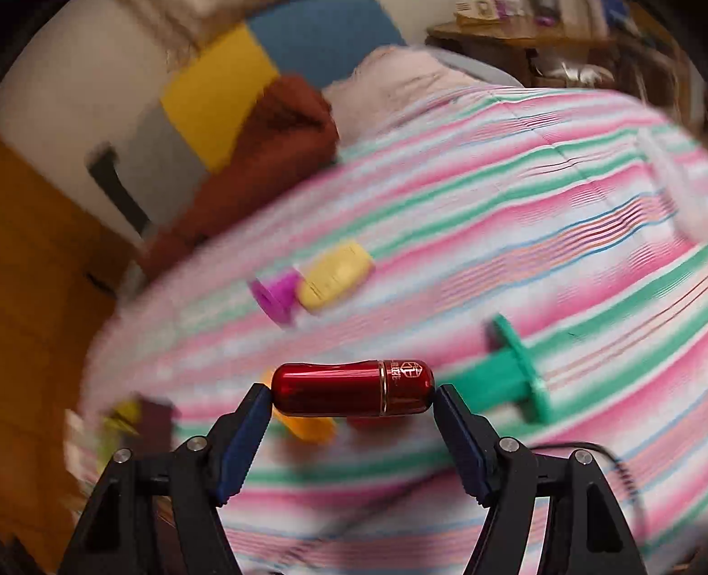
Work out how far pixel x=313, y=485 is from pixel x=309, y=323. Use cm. 16.6cm
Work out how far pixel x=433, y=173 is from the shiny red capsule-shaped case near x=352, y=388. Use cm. 30.1cm
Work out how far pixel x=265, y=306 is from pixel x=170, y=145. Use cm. 91.0cm
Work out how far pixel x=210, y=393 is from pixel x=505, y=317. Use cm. 34.9cm
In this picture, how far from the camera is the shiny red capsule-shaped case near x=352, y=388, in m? 0.112m
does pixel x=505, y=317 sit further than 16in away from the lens No
